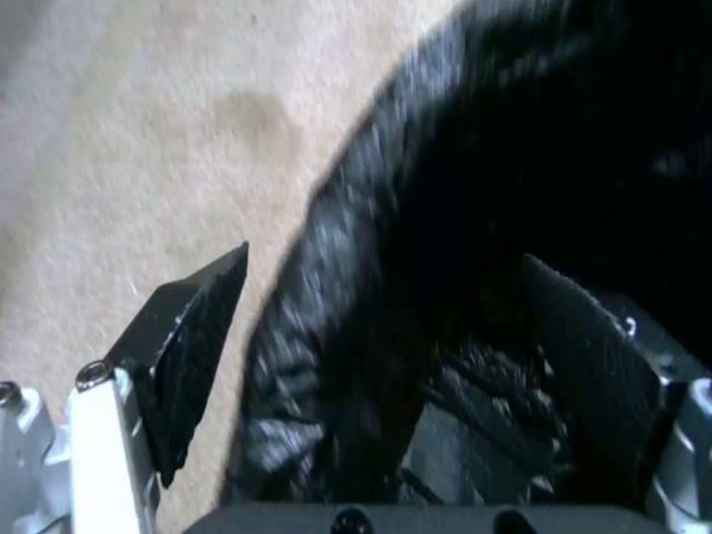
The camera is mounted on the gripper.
Q: If you measured from the camera, how much farther would the surface at <260, 37> be than the surface at <149, 222>?
A: 99 mm
B: 202 mm
C: 69 mm
D: 141 mm
A: C
Q: If you measured from the camera, how much farther would the surface at <56, 32> be than the surface at <77, 303>?
A: 40 mm
B: 57 mm
C: 81 mm
D: 115 mm
A: C
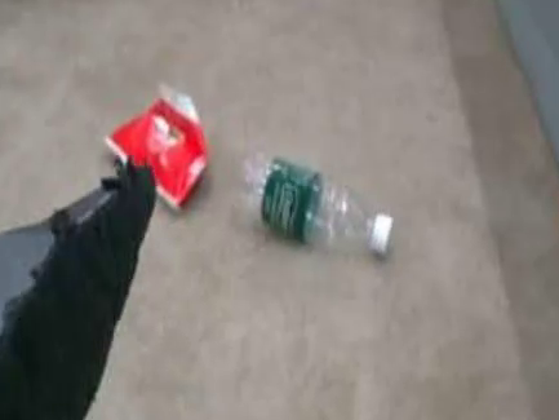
Q: If you measured from the camera, how much farther would the surface at <218, 107> be than the surface at <17, 185>?
A: 443 mm
B: 249 mm
C: 140 mm
D: 790 mm
A: C
Q: If you measured from the camera, how much farther would the surface at <477, 39> be than the surface at <482, 412>?
A: 604 mm
B: 1136 mm
A: A
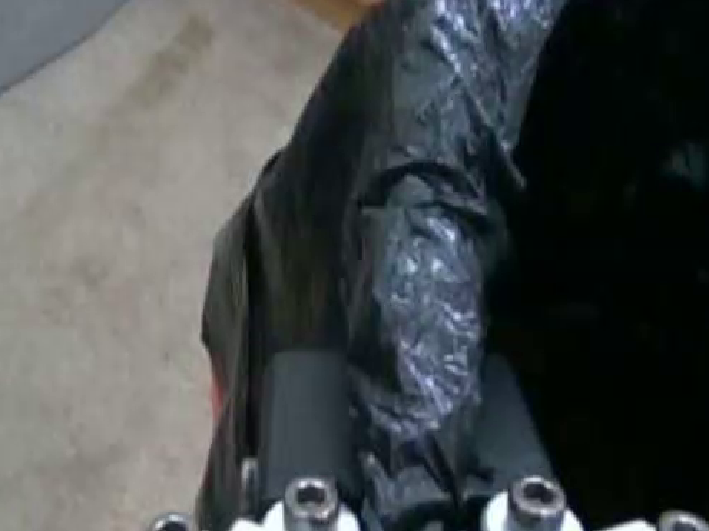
Q: If you measured from the camera, how much farther would the surface at <58, 414> be than the black liner @ <408, 298>?
A: 460 mm
B: 173 mm
C: 751 mm
D: 282 mm
A: A
Q: If you measured from the camera, how much farther would the surface at <209, 2> be than the surface at <374, 161>?
A: 982 mm
B: 1591 mm
A: A
